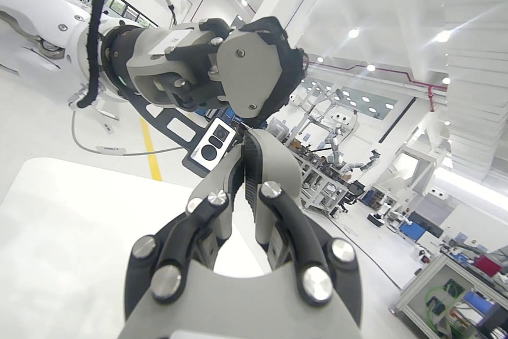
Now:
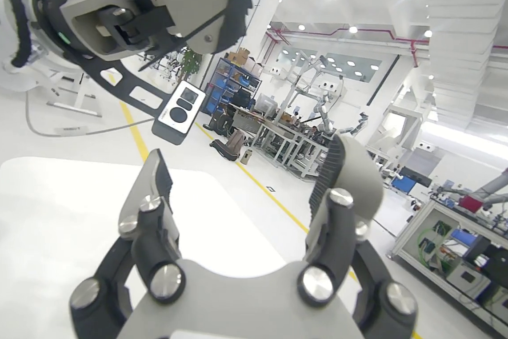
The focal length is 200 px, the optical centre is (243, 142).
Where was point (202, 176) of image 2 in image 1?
hidden
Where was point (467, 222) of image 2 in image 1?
[482, 286]
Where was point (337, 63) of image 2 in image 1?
[352, 97]
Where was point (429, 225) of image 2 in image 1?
[439, 283]
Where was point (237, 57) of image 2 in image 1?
hidden
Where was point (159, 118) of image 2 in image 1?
[191, 155]
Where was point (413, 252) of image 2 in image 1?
[419, 310]
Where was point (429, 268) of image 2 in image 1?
[437, 334]
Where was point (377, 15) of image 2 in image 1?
[396, 57]
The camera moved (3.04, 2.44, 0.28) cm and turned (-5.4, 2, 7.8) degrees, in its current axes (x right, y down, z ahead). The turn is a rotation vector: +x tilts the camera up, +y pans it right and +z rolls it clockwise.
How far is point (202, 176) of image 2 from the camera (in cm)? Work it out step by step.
In image 1: hidden, so can't triangulate
Estimated depth ≈ 80.9 cm
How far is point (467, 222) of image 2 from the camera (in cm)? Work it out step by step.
In image 1: (482, 286)
Lens distortion: too large to triangulate
Estimated depth ≈ 217.7 cm
